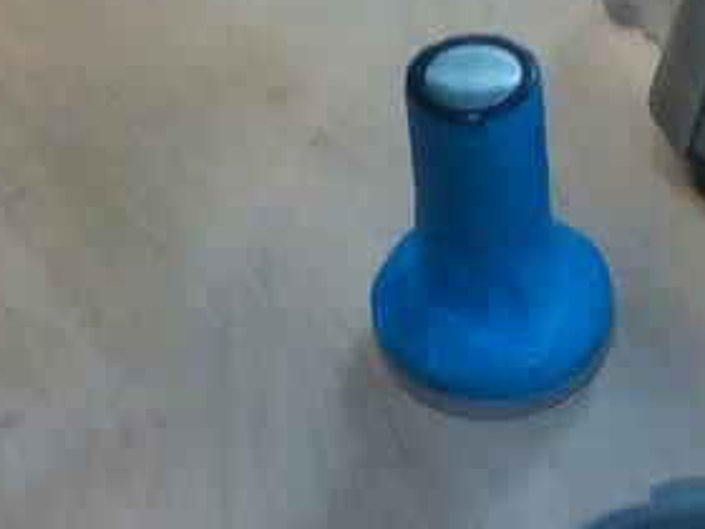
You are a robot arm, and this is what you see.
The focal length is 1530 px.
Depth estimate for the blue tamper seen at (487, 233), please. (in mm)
289
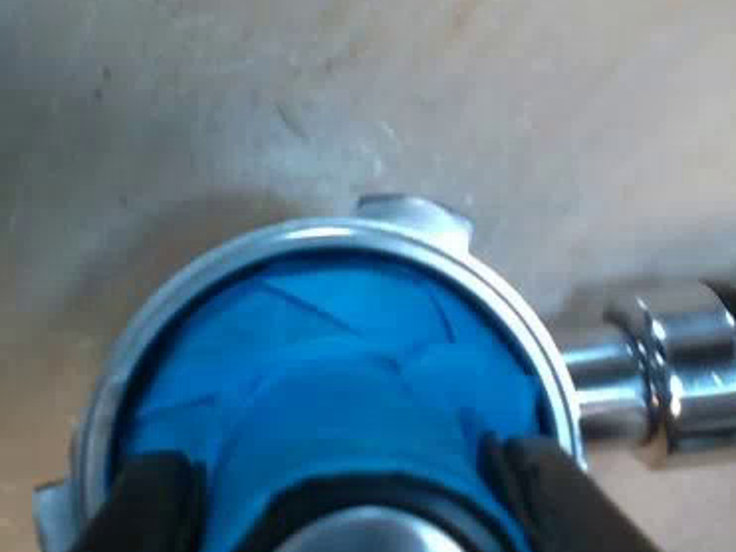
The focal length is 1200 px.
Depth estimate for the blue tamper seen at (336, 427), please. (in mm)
98
